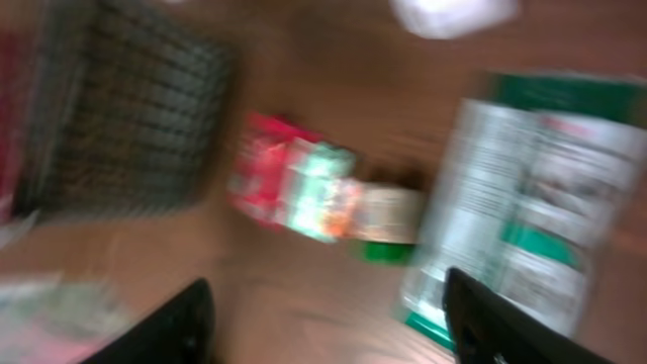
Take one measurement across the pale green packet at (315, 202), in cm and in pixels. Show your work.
Actual size: about 13.4 cm
Opposite edges: (308, 235), (330, 144)
Apparent size = sqrt((330 - 308)^2 + (235 - 144)^2) = 94 px
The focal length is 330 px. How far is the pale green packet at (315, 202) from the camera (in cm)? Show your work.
Distance from the camera = focal length * actual size / apparent size = 330 * 13.4 / 94 = 47.0 cm
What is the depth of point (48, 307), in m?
0.903
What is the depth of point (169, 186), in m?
0.594
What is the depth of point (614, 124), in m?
0.290
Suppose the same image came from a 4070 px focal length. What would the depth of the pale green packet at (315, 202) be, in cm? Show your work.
Distance from the camera = focal length * actual size / apparent size = 4070 * 13.4 / 94 = 580.2 cm
